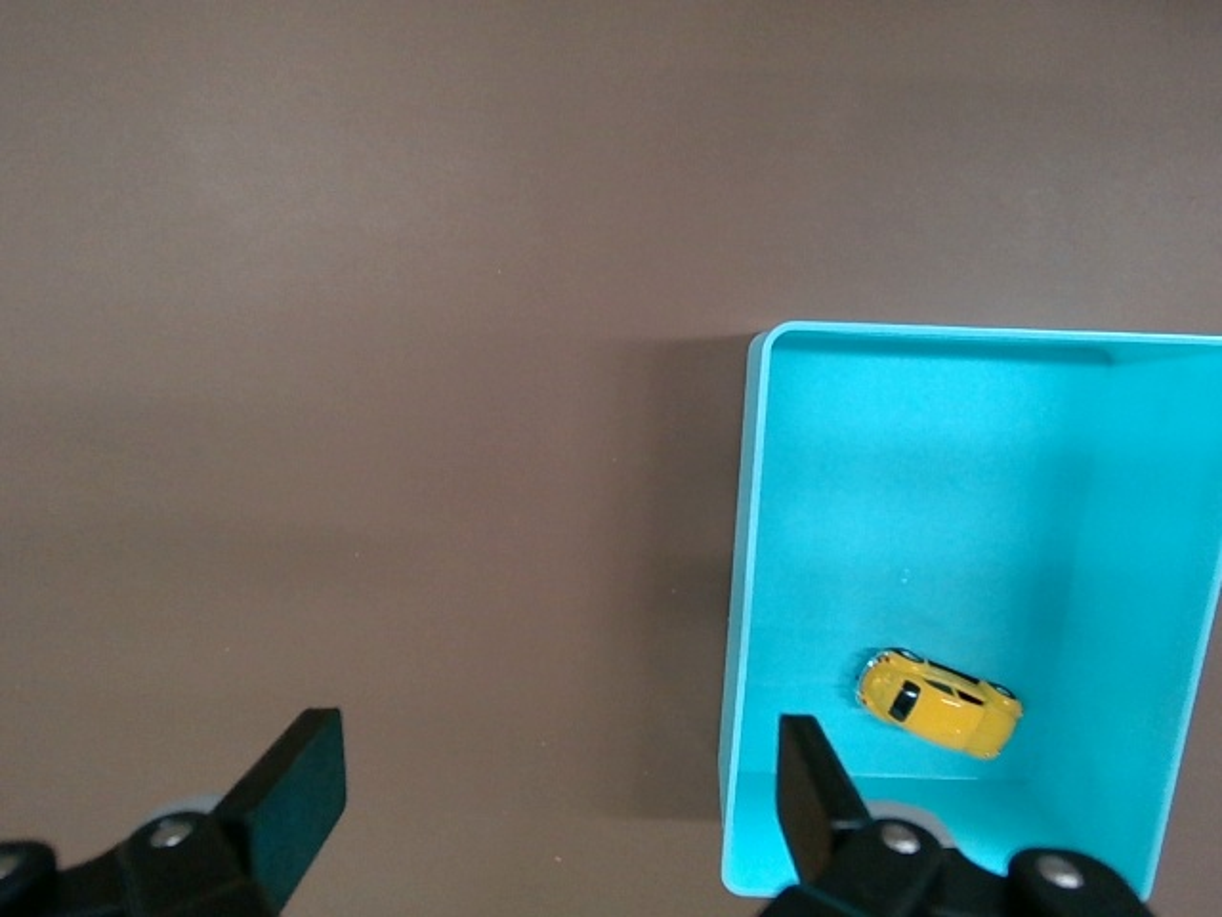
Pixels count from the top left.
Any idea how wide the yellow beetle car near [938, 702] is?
About 4.7 centimeters across.
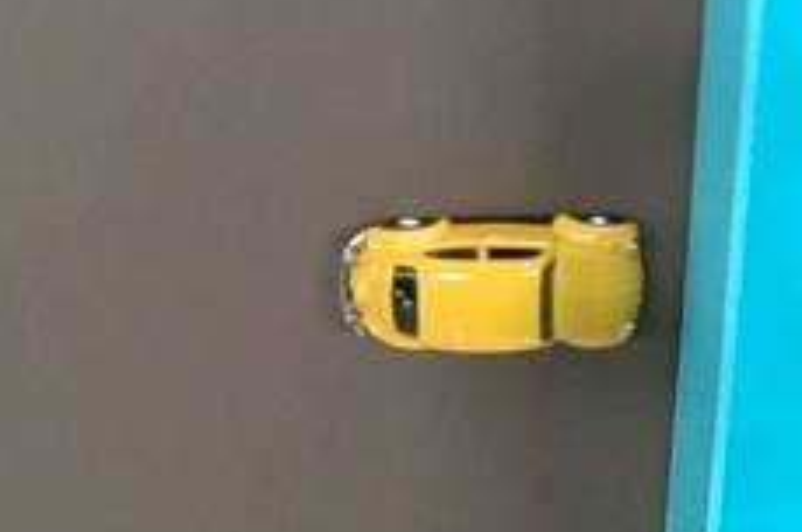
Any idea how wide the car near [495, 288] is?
About 4.8 centimeters across.
